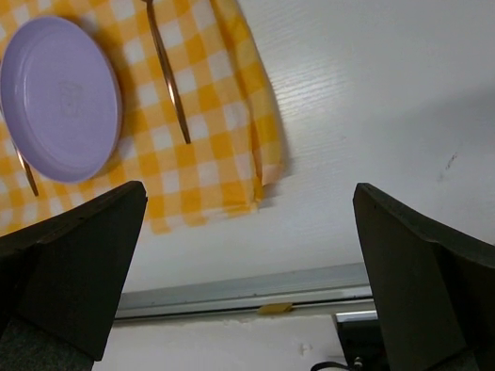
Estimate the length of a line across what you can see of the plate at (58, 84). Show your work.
Physical size: about 19.6 cm
Edge pixels: (29, 21), (91, 176)
Size in pixels = sqrt((91 - 29)^2 + (176 - 21)^2) = 167 px
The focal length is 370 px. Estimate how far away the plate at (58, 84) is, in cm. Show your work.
Distance from the camera = focal length * physical size / size in pixels = 370 * 19.6 / 167 = 43.4 cm
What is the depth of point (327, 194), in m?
0.352
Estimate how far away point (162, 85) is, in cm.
39.8
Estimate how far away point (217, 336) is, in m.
0.428
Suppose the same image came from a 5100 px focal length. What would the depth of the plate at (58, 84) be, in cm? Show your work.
Distance from the camera = focal length * physical size / size in pixels = 5100 * 19.6 / 167 = 598.6 cm
